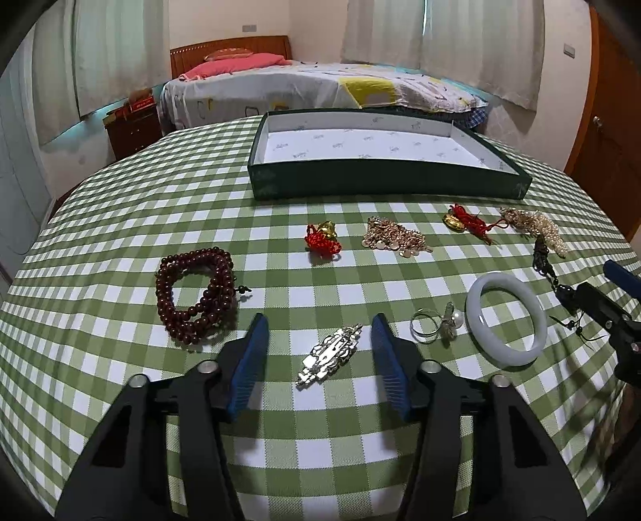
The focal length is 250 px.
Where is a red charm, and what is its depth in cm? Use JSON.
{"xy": [317, 239], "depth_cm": 15.8}
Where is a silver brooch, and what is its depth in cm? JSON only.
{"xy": [335, 351], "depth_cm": 11.5}
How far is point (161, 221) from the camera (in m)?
0.192
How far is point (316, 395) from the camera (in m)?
0.102
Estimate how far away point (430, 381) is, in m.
0.069
